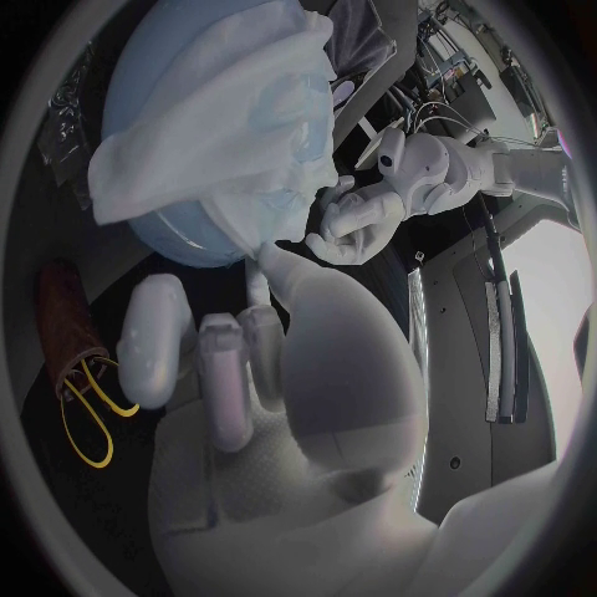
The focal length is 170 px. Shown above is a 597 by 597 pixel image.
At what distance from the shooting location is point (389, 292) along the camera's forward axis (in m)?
1.665

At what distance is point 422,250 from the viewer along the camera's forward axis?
2231 mm

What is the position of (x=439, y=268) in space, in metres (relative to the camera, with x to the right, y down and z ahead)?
(2.149, -0.351, 1.929)

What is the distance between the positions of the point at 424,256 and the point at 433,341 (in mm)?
1373

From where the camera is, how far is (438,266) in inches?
77.34

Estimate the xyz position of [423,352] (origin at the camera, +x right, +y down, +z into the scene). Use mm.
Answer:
(1394, 475, 1468)

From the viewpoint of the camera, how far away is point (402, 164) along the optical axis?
17.6cm

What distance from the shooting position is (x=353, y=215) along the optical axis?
0.181 meters

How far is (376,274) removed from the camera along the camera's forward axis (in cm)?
155.7

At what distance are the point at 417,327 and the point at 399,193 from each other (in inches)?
82.37

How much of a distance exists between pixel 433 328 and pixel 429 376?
503mm

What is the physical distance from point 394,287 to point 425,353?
2.375 feet

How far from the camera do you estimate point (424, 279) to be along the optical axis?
209.8cm

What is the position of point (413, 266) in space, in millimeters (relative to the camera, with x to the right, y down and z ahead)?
(2031, -421, 2434)

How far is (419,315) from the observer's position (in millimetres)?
1809

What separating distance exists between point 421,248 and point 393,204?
2848 mm

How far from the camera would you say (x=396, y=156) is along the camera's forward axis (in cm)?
16.7

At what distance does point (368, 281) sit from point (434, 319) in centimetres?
106.8
